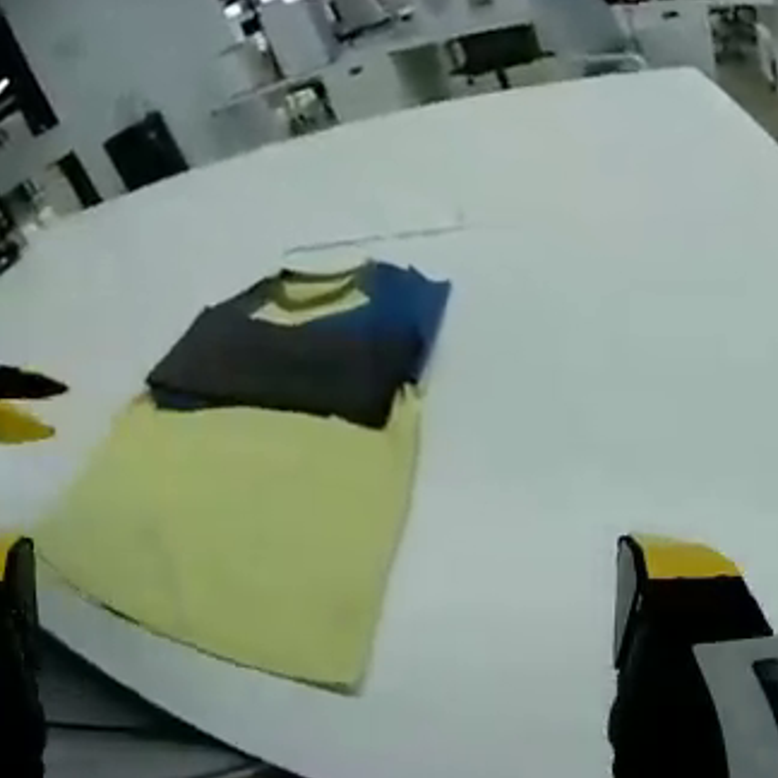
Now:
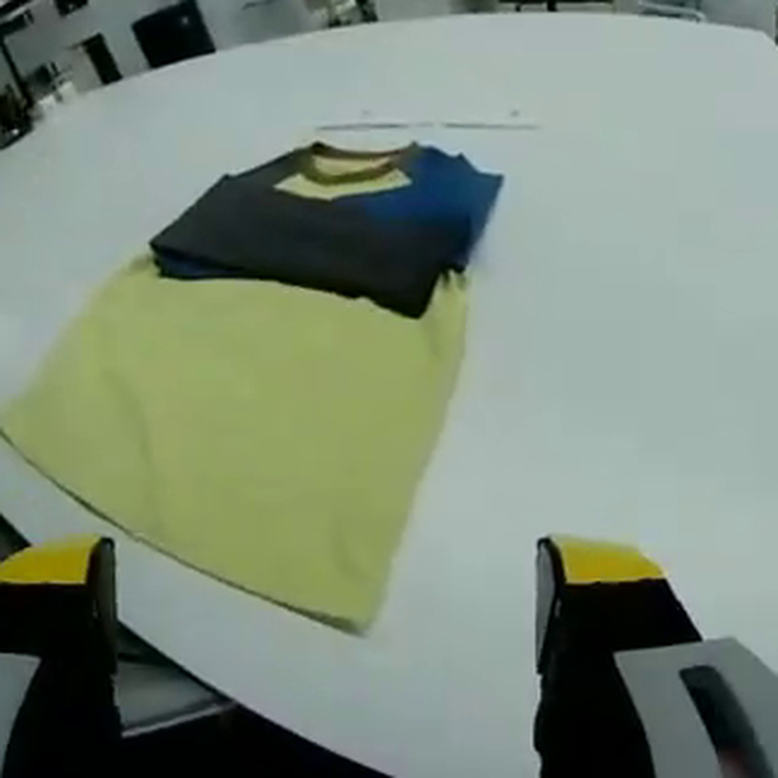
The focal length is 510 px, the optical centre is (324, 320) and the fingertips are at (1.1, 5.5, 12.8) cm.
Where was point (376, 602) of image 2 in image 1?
[364, 666]
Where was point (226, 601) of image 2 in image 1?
[242, 679]
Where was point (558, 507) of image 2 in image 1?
[518, 568]
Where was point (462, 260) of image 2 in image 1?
[415, 372]
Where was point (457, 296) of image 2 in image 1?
[412, 406]
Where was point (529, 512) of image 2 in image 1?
[493, 576]
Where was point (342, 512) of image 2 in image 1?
[330, 596]
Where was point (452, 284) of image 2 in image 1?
[408, 396]
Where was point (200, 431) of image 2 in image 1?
[209, 543]
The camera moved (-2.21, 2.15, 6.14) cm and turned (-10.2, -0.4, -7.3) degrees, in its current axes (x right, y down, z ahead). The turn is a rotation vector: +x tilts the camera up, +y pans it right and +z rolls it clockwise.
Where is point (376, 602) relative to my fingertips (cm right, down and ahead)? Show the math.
Same point in image 1: (364, 666)
Lens distortion: too large to triangulate
Depth ≈ 21.6 cm
Right of the camera ≈ 2.5 cm
Down from the camera ≈ 13.5 cm
From the fingertips = (right, down, depth) - fingertips = (2.5, 13.5, 21.6) - (1.1, 5.5, 12.8) = (1.4, 8.0, 8.8) cm
Between the fingers? no
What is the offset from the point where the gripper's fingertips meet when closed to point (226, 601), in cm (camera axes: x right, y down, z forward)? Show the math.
Same point in image 1: (242, 679)
Lens distortion: too large to triangulate
Depth ≈ 23.7 cm
Right of the camera ≈ -5.1 cm
Down from the camera ≈ 14.9 cm
From the fingertips = (right, down, depth) - fingertips = (-5.1, 14.9, 23.7) - (1.1, 5.5, 12.8) = (-6.2, 9.4, 10.9) cm
Between the fingers? no
